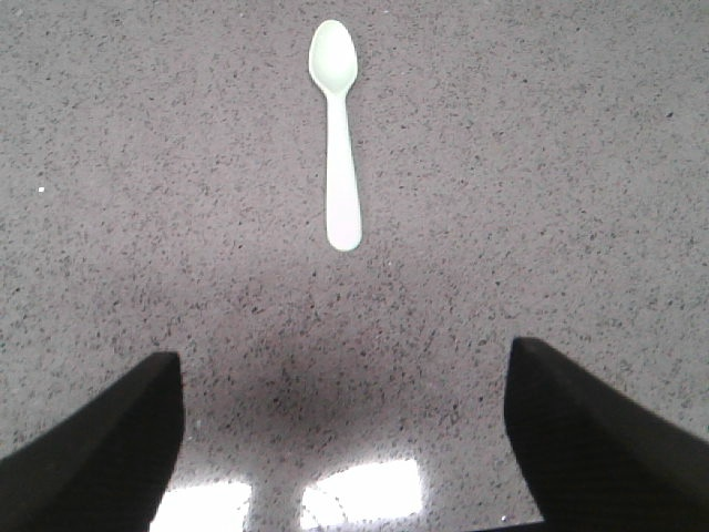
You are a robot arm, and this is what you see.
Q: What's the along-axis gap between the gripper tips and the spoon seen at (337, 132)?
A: About 247 mm.
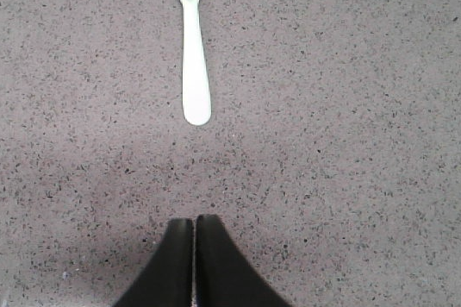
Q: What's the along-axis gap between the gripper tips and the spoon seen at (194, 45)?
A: About 240 mm.
